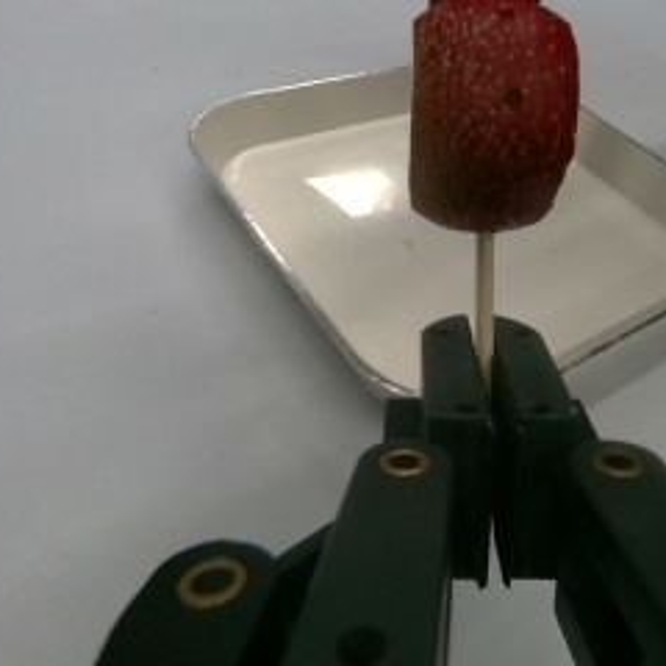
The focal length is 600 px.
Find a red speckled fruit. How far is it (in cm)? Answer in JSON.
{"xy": [498, 87], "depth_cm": 7.7}
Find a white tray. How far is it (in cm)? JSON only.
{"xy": [639, 242], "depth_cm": 21.5}
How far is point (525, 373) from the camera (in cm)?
8.6
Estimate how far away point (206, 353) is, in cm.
15.8
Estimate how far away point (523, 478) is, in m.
0.075
